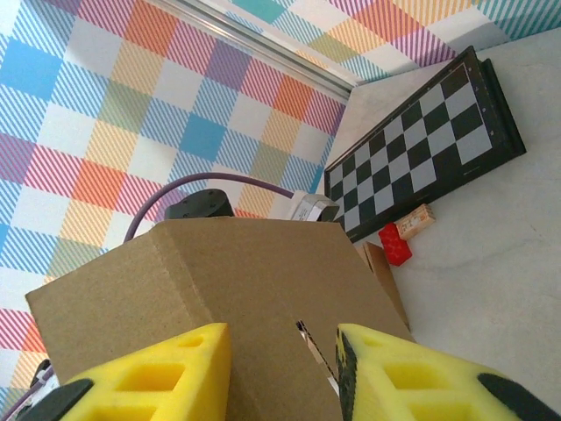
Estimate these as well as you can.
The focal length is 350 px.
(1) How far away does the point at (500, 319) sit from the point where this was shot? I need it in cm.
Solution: Maybe 38.5cm.
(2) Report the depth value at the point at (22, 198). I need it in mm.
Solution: The point at (22, 198) sits about 692mm away.
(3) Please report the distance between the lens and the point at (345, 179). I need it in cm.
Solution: Estimated at 67.6cm.
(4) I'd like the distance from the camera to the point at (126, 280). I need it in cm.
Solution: The camera is 10.0cm from the point at (126, 280).
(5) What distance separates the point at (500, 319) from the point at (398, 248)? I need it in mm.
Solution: About 172mm apart.
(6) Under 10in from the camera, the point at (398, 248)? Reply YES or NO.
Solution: NO.
